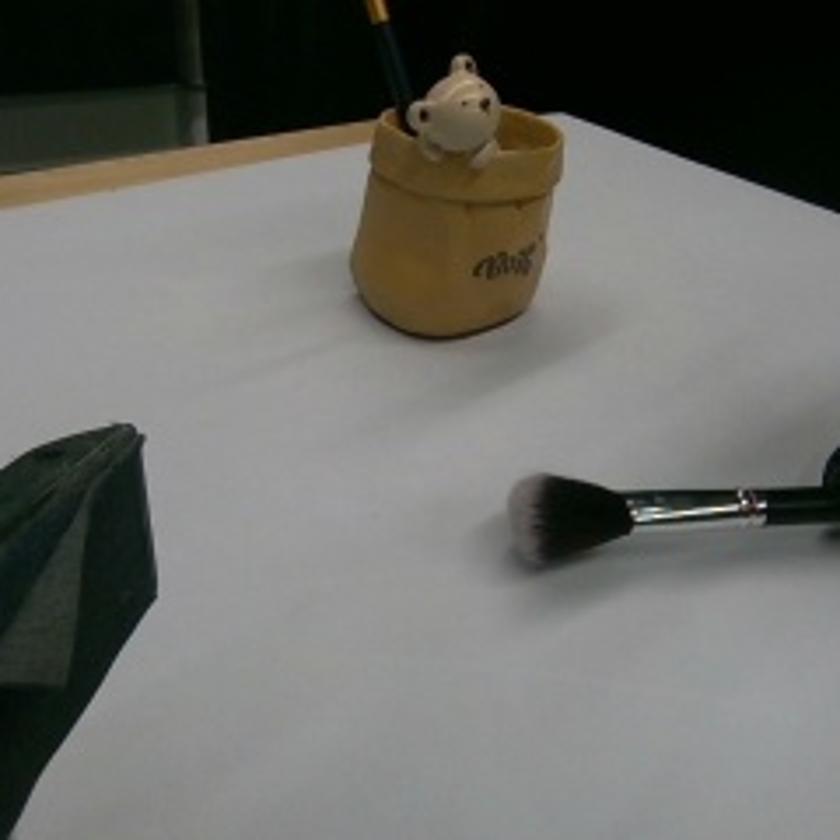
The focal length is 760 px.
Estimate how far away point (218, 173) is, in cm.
45.0
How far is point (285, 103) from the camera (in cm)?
176.6
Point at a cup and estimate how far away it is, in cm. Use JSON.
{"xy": [456, 218], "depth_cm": 28.8}
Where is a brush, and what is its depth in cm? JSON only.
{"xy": [575, 516], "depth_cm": 22.3}
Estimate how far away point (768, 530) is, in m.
0.248
